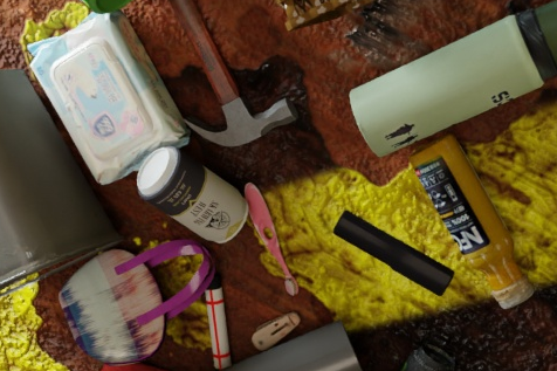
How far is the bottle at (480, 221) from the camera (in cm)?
110.2
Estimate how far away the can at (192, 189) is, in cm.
114.6
